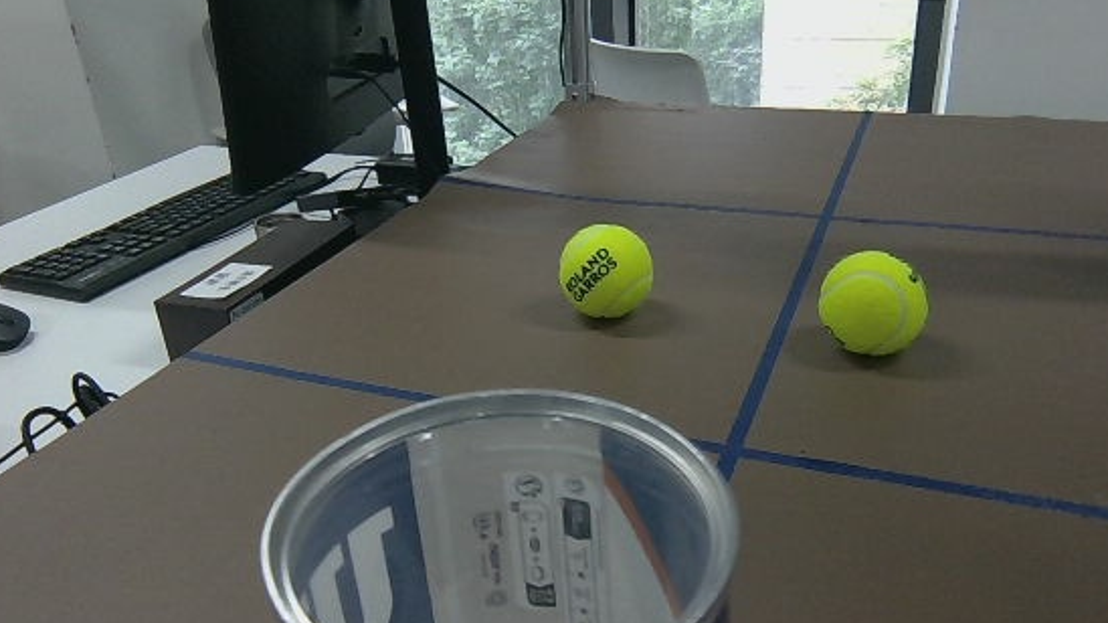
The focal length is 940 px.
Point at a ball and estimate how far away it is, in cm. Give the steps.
Position in the image: (607, 270)
Edge pixels: (561, 271), (652, 271)
Apparent span = 652 - 561 = 91 px
True span ~ 6.5 cm
Distance from the camera = focal length * true span / apparent span = 940 * 6.5 / 91 = 67.1 cm
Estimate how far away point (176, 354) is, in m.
0.867
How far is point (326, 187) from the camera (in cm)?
129.5
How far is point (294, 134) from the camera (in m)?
0.956
